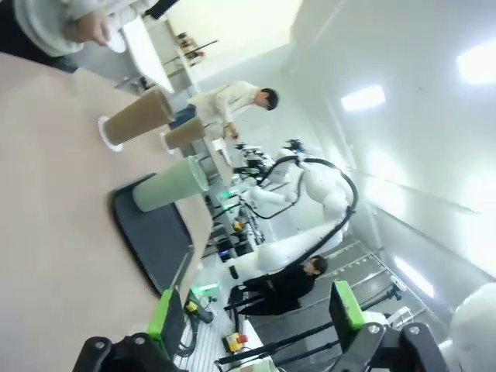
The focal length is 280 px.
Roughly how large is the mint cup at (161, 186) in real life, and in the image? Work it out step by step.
True size: about 17.5 cm
Opposite edges: (133, 196), (203, 172)
Apparent size = sqrt((203 - 133)^2 + (196 - 172)^2) = 74 px
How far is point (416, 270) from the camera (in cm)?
337.9
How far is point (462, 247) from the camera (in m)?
2.223
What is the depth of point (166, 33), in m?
3.741
